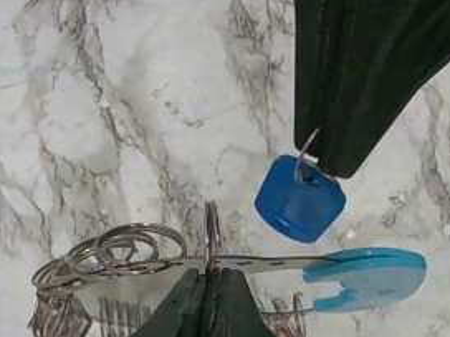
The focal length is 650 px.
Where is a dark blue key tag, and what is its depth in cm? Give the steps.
Location: (300, 202)
Opposite edges: (266, 176), (331, 224)
Size in pixels = √((331 − 266)² + (224 − 176)²) = 81 px
Real size ≈ 2.2 cm
Distance = focal length × real size ÷ size in pixels = 650 × 2.2 ÷ 81 = 17.7 cm
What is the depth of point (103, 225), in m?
0.434
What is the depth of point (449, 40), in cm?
15.0
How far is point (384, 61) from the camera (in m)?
0.130
